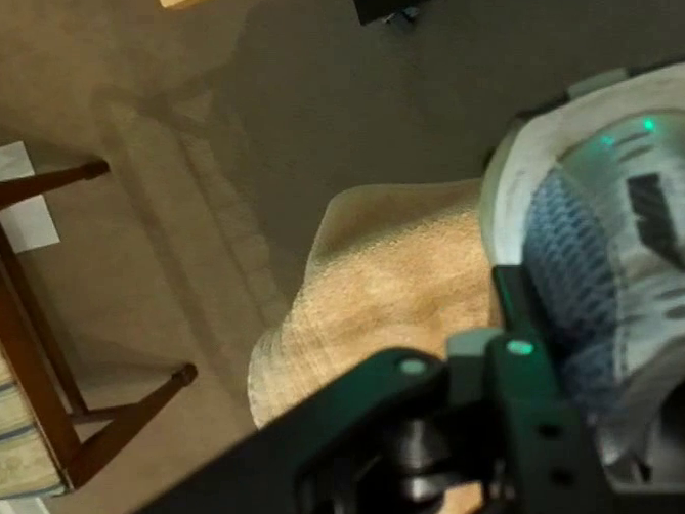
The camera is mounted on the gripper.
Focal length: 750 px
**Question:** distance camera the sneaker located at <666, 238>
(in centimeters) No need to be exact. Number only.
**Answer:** 12

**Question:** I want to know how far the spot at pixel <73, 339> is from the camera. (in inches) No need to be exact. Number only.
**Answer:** 66

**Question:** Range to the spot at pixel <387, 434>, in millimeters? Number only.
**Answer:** 110

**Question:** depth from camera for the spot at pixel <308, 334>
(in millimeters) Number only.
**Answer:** 646

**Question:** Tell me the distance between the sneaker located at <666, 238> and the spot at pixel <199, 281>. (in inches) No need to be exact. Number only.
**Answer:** 58

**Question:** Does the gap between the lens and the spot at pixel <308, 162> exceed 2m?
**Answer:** no

